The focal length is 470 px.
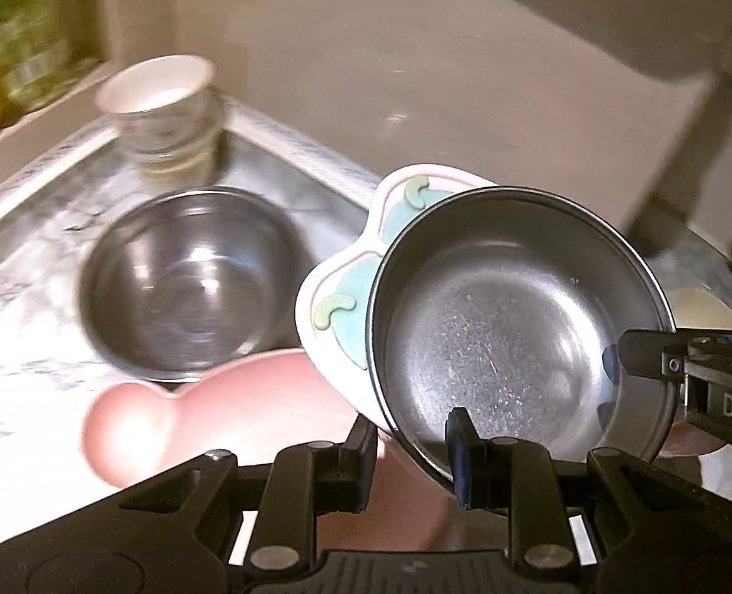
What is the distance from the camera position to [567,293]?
0.598ft

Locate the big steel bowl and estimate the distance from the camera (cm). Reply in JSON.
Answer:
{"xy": [187, 280], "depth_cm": 39.7}

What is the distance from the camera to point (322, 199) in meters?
0.430

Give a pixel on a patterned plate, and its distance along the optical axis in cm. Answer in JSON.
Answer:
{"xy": [350, 292], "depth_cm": 15.3}

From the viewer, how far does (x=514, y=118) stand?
27.9cm

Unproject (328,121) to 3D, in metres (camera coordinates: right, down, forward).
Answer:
(-0.035, -0.154, 0.389)

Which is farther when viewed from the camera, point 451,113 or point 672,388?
point 451,113

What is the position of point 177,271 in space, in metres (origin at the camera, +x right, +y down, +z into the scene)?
(-0.171, -0.023, 0.399)

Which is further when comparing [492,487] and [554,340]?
[554,340]

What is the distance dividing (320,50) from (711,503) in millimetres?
383

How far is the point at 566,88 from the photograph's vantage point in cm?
24.3

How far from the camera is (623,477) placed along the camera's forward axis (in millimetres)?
75

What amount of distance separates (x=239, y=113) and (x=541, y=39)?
32.8 cm

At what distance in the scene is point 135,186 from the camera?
472mm

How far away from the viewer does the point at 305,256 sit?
35.6 cm

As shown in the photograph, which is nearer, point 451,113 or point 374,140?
point 451,113

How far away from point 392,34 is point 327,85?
0.281 ft

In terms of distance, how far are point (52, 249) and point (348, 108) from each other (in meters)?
0.334

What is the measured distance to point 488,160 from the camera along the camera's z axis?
12.32 inches
